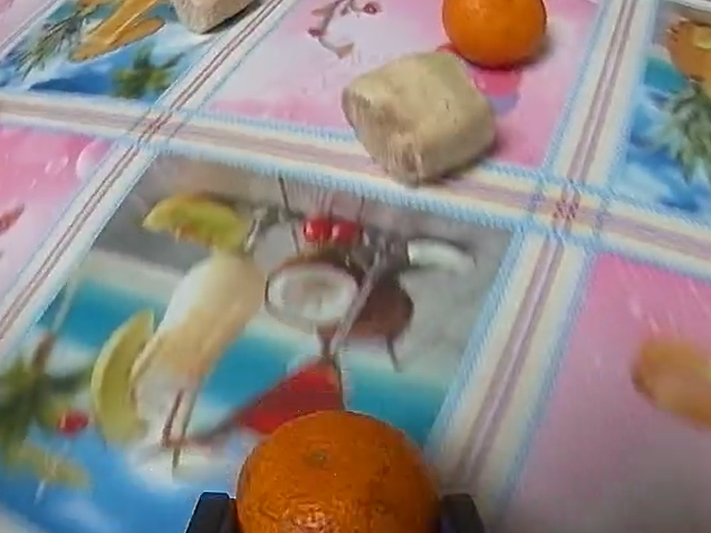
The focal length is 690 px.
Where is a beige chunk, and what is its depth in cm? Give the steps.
Position in the image: (418, 110)
Endpoints: (390, 63), (453, 172)
Size in pixels = √((453 − 390)² + (172 − 63)²) = 126 px
True size ≈ 3.4 cm
Distance = focal length × true size / size in pixels = 690 × 3.4 / 126 = 18.6 cm
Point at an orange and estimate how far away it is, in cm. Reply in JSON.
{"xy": [336, 497], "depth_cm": 10.5}
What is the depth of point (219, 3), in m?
0.250
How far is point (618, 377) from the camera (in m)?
0.149
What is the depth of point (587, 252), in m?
0.169
